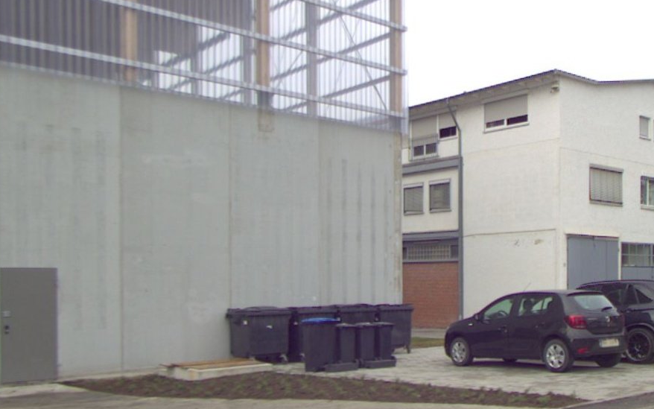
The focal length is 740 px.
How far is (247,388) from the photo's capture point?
506 inches

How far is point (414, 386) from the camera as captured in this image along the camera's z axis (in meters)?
11.0

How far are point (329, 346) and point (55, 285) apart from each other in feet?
18.4

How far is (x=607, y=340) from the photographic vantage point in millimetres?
13020

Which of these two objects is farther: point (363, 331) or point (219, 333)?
point (219, 333)

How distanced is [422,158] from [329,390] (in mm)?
23245

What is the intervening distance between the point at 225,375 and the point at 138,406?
131 inches

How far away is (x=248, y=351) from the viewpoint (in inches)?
654

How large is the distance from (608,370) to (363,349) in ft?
16.9

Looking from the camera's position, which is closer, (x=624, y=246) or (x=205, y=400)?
(x=205, y=400)

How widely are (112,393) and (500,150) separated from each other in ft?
67.7

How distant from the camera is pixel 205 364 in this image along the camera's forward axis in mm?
15475

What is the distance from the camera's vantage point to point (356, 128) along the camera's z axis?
66.4ft

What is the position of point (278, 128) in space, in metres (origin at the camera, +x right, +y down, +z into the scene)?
(-1.14, -1.77, 18.73)

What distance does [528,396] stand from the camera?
31.7ft

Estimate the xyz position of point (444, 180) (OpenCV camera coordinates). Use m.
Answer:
(5.31, -1.01, 33.09)

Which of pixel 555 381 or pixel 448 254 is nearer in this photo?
pixel 555 381

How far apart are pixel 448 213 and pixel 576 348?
2000 cm

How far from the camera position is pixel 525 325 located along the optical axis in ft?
44.9

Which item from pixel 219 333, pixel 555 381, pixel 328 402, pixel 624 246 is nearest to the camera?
pixel 328 402

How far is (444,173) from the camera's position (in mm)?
33019

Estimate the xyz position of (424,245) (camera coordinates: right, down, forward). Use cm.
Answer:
(459, 182, 3391)

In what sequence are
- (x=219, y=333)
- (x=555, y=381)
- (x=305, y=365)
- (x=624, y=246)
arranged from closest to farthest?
(x=555, y=381)
(x=305, y=365)
(x=219, y=333)
(x=624, y=246)
